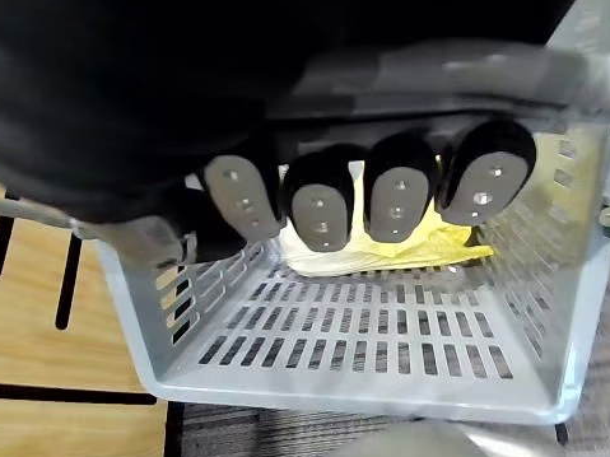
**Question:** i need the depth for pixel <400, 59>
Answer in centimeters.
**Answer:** 6.4 cm

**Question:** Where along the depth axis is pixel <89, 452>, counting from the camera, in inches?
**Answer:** 20.0 in

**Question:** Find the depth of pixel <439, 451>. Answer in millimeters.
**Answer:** 170 mm

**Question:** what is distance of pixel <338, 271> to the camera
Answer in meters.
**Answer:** 0.388 m

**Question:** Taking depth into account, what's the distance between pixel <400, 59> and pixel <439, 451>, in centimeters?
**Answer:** 17.5 cm

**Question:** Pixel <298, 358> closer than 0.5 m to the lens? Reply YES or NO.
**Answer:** YES

